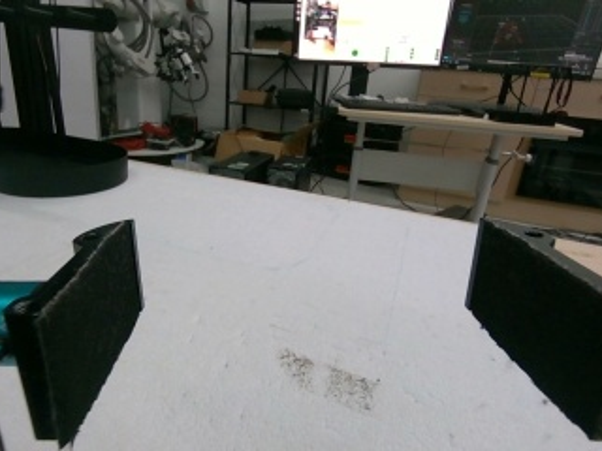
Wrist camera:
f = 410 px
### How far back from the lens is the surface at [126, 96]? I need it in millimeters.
Around 2871 mm

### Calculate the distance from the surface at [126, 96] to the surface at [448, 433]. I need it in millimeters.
Around 3174 mm

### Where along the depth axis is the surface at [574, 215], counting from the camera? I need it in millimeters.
Around 2390 mm

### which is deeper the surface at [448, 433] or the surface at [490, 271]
The surface at [448, 433]

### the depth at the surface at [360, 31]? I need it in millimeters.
Around 1674 mm

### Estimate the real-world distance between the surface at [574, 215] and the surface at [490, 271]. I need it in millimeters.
Around 2712 mm

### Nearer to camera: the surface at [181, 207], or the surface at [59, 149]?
The surface at [181, 207]

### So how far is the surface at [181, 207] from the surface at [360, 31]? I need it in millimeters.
Around 1522 mm

